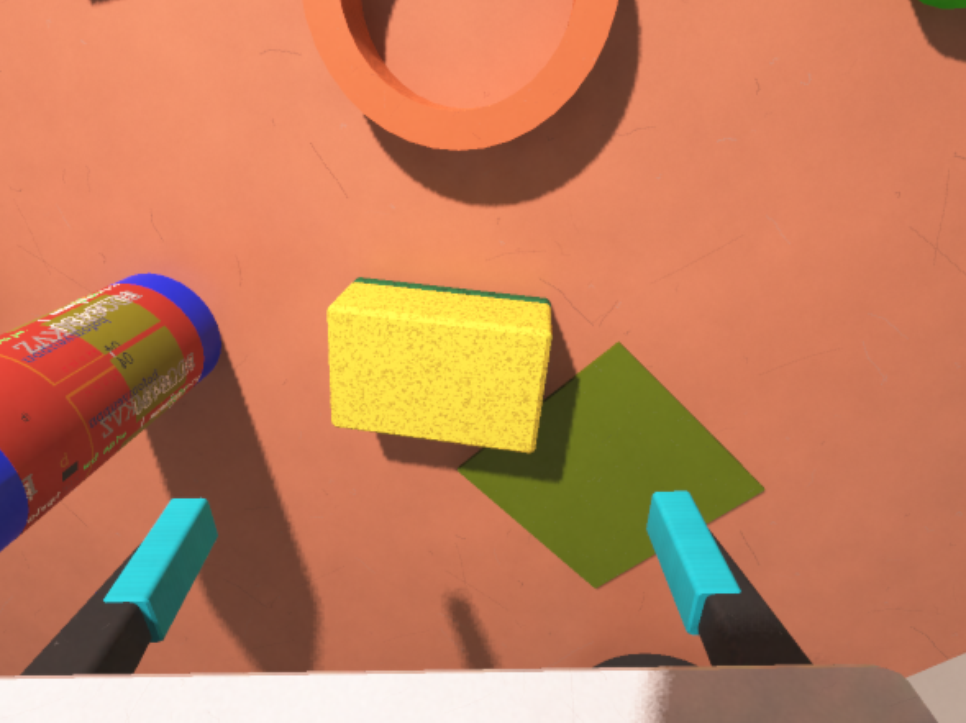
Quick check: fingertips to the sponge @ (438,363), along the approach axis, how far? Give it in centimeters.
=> 8.1
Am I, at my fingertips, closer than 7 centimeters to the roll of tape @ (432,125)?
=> no
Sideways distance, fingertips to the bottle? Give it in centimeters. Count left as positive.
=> 12.3
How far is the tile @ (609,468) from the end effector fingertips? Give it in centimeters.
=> 14.8
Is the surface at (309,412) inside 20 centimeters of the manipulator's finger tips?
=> yes
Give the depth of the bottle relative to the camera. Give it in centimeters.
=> 17.8
